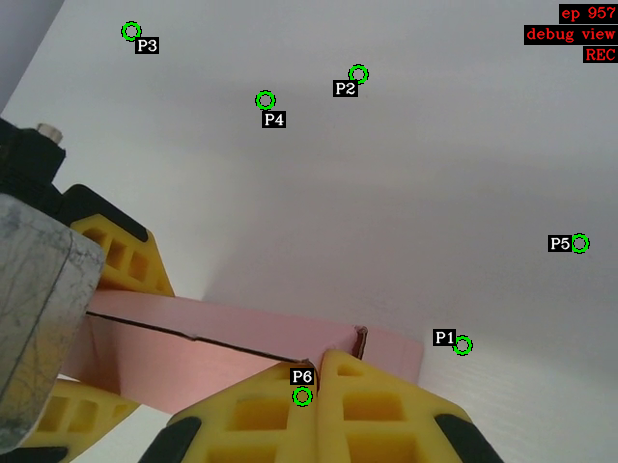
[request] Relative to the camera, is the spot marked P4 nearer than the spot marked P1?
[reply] no
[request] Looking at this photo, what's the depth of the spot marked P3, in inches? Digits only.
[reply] 17.7
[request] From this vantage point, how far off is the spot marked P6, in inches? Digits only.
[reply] 2.8
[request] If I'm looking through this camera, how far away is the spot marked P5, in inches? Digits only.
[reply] 7.1
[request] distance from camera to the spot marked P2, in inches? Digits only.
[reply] 10.9
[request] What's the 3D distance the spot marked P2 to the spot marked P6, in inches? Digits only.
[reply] 10.0
